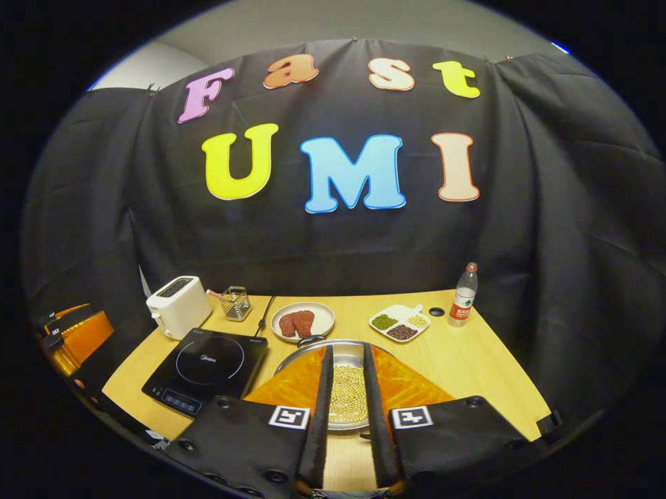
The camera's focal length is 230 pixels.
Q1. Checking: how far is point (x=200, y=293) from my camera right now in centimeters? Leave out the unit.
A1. 67.7

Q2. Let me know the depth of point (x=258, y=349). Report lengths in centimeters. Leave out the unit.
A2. 49.1

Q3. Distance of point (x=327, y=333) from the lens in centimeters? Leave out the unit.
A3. 61.3

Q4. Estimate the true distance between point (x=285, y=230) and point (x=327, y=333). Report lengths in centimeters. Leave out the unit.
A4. 43.7

